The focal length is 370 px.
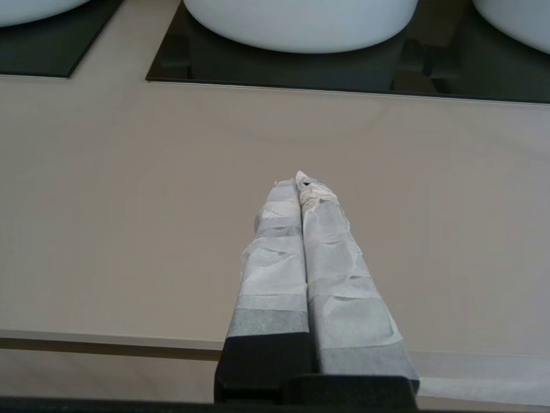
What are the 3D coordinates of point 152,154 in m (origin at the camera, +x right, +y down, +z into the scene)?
(-0.109, -0.046, 0.324)

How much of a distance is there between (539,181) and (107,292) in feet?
1.163

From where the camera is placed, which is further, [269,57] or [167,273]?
[269,57]

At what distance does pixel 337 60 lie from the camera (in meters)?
0.418

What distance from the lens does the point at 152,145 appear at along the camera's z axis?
1.084 ft

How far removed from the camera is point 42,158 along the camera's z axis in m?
0.317

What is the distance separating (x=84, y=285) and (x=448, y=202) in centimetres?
28.0

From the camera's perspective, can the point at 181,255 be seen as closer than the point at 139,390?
No

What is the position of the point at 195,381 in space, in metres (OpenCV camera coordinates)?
(-0.049, 0.108, 0.225)

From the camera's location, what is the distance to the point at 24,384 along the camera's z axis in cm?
22.2

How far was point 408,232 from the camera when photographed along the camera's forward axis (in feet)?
0.919

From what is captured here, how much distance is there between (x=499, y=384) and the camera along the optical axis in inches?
8.49

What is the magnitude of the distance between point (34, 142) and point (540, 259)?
0.428 metres

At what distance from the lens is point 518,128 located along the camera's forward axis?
357mm

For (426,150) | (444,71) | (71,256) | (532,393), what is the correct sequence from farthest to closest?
(444,71) → (426,150) → (71,256) → (532,393)

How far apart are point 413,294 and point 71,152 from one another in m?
0.303

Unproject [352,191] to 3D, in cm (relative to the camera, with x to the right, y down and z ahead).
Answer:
(6.3, -1.2, 30.3)

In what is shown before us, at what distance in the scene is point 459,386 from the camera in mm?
214

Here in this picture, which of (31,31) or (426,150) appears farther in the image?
(31,31)

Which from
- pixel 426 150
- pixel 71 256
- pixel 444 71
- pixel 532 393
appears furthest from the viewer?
pixel 444 71

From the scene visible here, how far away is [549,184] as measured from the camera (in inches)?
12.35

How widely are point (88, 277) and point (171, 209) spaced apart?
0.076 meters

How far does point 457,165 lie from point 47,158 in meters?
0.359
